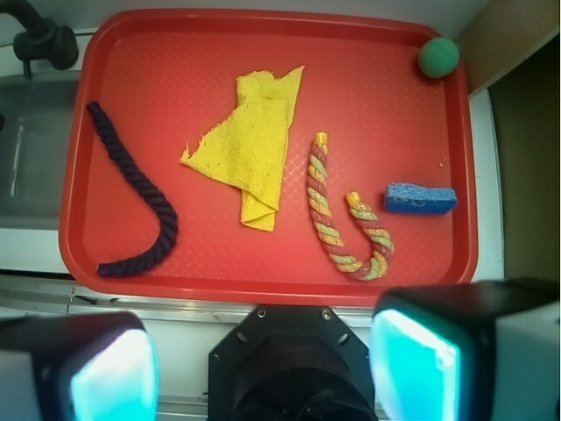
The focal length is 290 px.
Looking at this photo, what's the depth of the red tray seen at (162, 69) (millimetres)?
Roughly 317 mm.
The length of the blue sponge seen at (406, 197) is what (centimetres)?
I'd put the blue sponge seen at (406, 197) at 7.3 cm.
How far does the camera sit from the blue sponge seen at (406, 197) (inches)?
11.2 in or so.
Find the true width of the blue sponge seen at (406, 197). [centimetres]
roughly 2.7 cm
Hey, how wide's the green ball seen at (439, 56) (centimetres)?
Probably around 4.4 cm.
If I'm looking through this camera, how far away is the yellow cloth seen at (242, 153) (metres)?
It's 0.295 m away.
